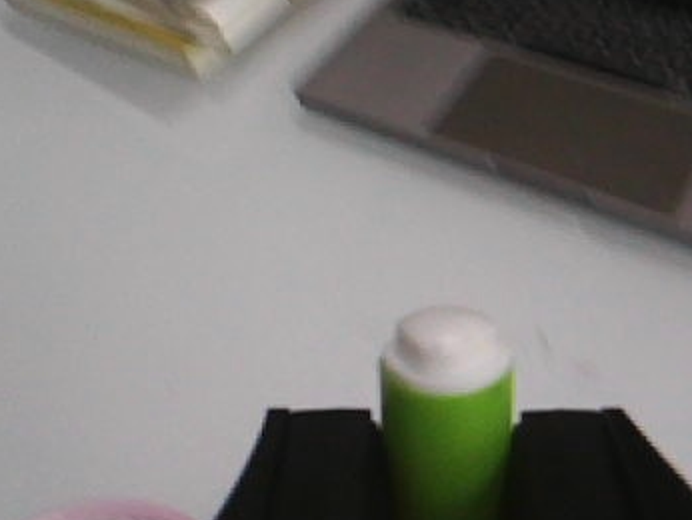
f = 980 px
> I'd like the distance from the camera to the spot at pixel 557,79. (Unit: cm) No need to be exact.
55 cm
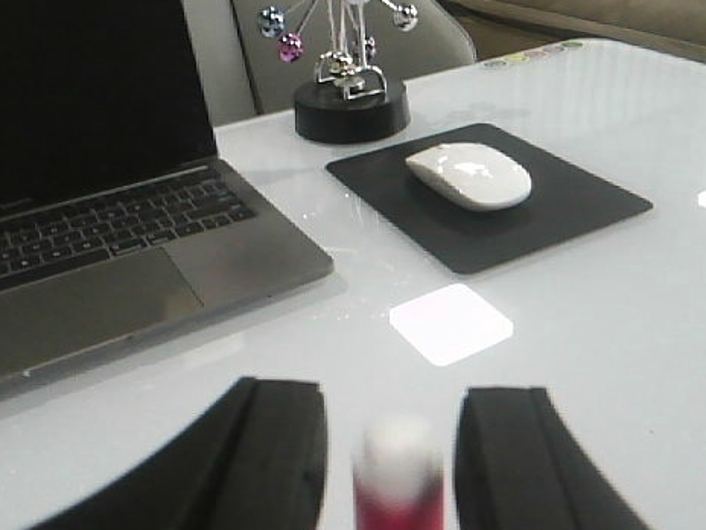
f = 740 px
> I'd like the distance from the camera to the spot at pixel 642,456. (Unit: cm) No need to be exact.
32 cm
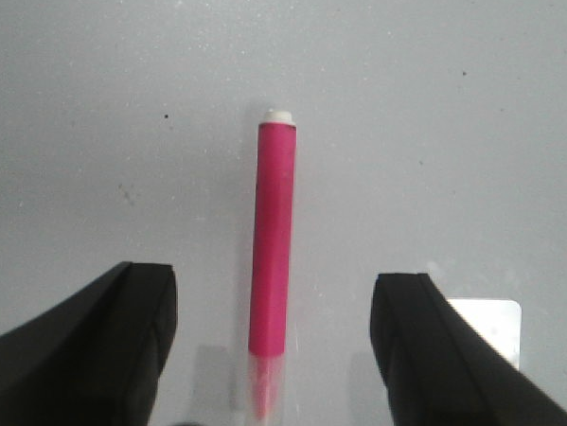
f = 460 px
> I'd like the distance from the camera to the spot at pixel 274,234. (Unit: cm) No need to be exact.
19 cm
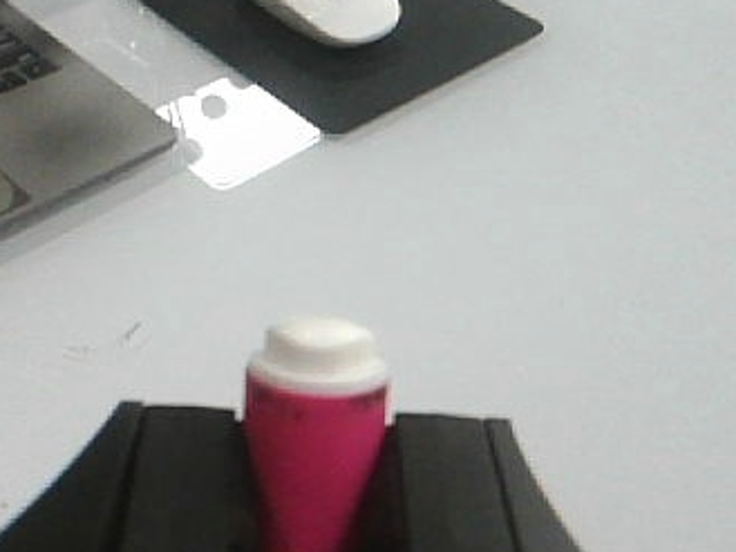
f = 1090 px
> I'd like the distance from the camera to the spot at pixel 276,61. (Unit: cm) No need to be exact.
61 cm
